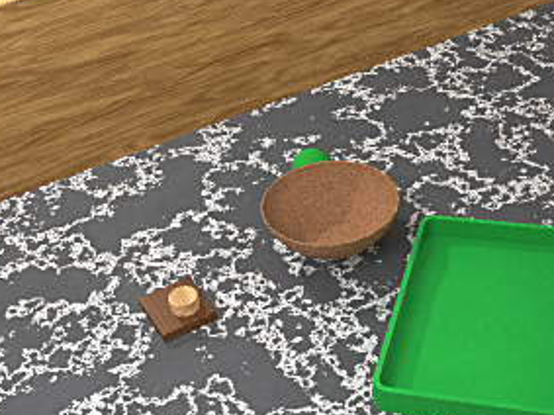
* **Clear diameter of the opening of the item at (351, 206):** 13.5 cm
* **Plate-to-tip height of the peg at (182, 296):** 1.4 cm
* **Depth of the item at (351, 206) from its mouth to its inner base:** 4.9 cm
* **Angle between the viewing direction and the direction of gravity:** 53 degrees
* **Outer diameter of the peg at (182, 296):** 2.8 cm
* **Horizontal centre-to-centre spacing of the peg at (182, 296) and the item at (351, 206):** 17.2 cm
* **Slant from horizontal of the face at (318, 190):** 51 degrees
